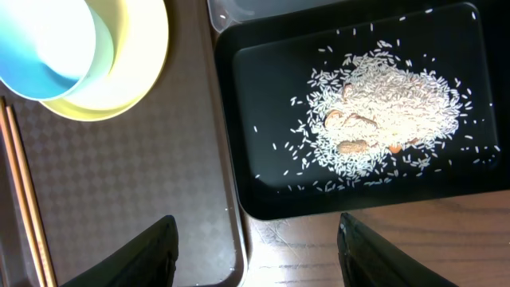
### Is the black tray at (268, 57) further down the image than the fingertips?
no

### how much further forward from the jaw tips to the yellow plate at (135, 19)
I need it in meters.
0.24 m

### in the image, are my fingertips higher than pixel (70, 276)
yes

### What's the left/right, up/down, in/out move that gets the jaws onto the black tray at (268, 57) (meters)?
right 0.02 m, then up 0.04 m, then forward 0.22 m

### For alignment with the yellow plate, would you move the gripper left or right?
left

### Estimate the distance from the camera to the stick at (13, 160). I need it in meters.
0.32 m

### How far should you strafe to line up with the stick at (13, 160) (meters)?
left 0.30 m

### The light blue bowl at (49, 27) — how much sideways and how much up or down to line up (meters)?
left 0.23 m, then up 0.07 m

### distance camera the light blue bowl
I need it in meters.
0.29 m

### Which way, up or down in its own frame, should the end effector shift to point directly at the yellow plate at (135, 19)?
up

